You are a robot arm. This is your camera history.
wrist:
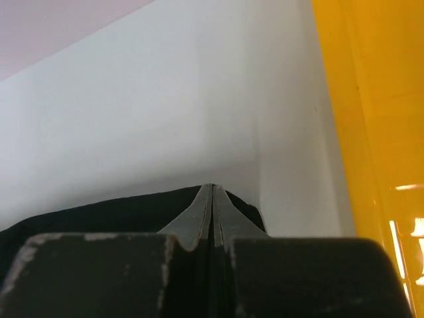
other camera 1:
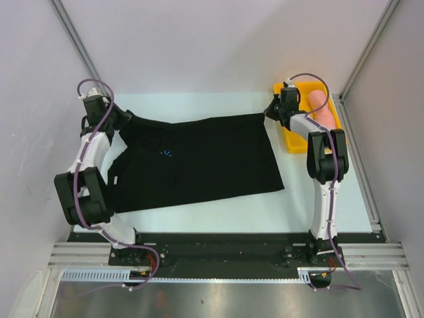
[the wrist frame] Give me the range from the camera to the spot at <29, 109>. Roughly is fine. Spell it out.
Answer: thirty-nine centimetres
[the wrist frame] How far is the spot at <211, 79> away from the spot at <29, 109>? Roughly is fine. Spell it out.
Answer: thirty-two centimetres
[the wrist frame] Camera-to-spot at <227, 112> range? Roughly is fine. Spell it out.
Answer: twenty-three centimetres
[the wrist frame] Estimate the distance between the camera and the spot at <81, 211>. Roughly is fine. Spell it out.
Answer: twenty-eight centimetres
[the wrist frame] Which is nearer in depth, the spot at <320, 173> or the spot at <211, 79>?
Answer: the spot at <320, 173>
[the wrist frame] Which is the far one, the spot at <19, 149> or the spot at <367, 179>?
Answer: the spot at <19, 149>
